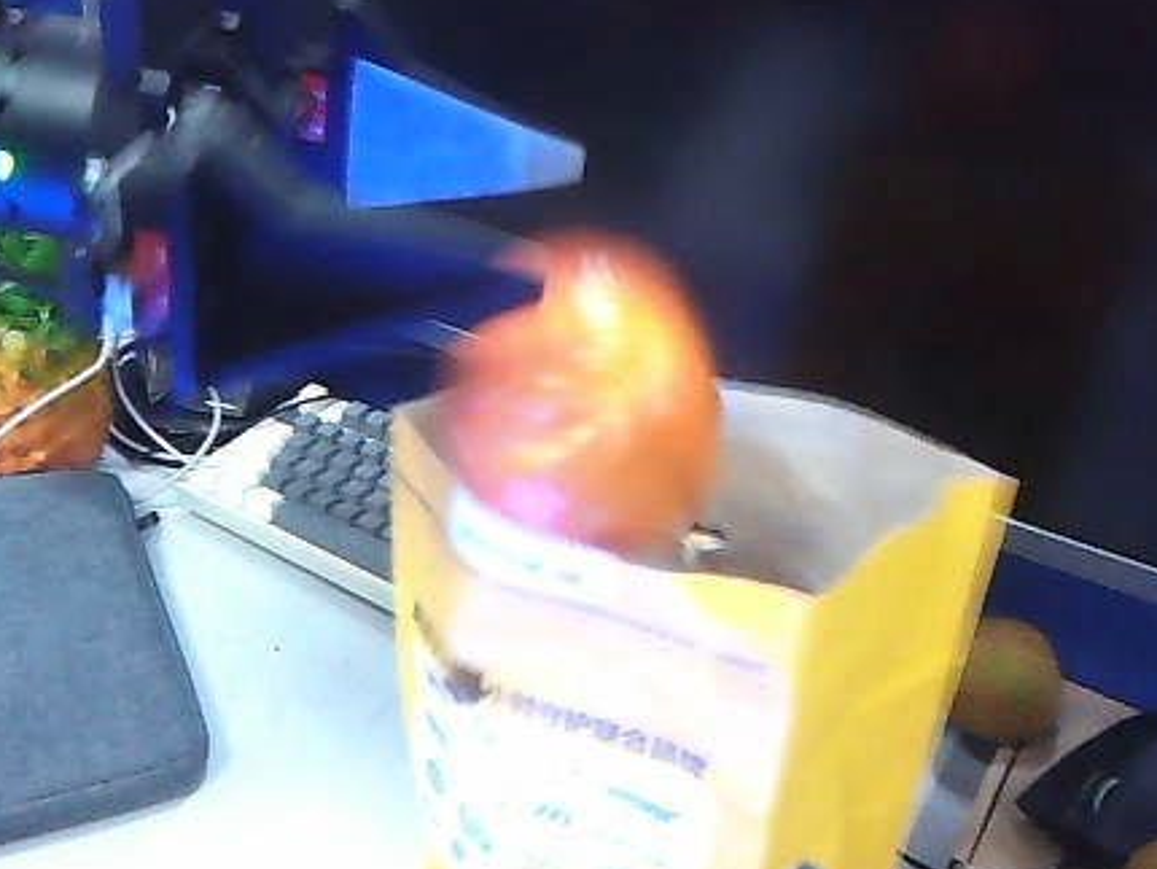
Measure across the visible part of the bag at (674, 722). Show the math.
Real size: about 17.3 cm
Endpoints: (407, 722), (940, 722)
Size in pixels = 940 - 407 = 533 px
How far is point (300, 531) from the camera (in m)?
0.742
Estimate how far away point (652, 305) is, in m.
0.320
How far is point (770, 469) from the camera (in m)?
0.395
